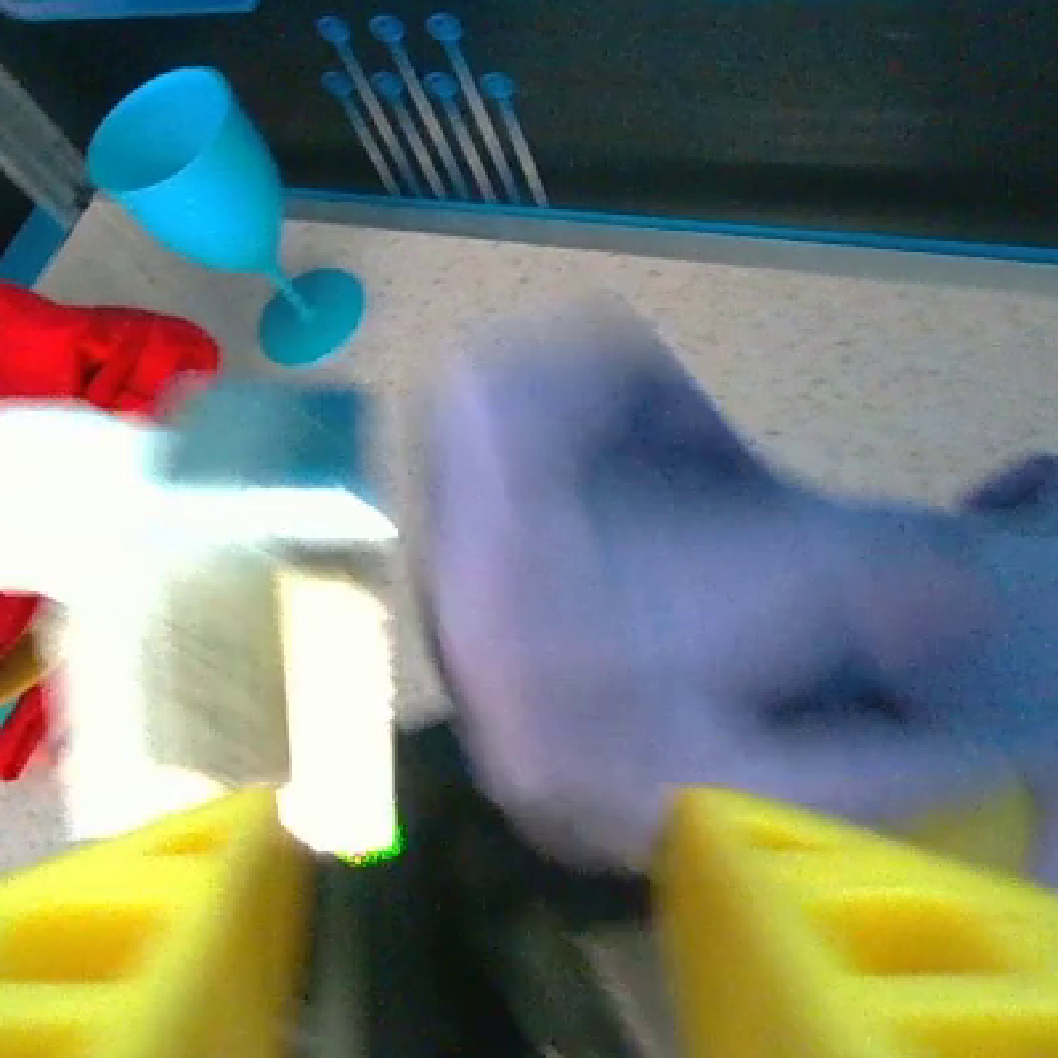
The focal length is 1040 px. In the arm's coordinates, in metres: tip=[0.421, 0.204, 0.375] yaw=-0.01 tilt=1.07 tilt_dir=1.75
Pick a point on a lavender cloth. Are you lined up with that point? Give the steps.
Lavender cloth: pixel (759, 635)
Going straight down, the gripper lands at: (580, 904)
Error right in the image ~ 0.024 m
Error up in the image ~ 0.036 m
Image right, in the arm's axes = (cos(yaw), sin(yaw)) = (cos(-0.01), sin(-0.01)) = (1.000, -0.010)
Image up, in the arm's axes = (-sin(yaw), cos(yaw)) = (0.010, 1.000)
Move = error right * image right + error up * image up = 0.024 * (1.000, -0.010) + 0.036 * (0.010, 1.000) = (0.024, 0.036) m
New position = tip + move = (0.421, 0.204) + (0.024, 0.036) = (0.445, 0.240) m
Length of the move = sqrt(0.024**2 + 0.036**2) = 0.043 m
Lined up (within 0.02 m)? 0.043 >= 0.02, so no
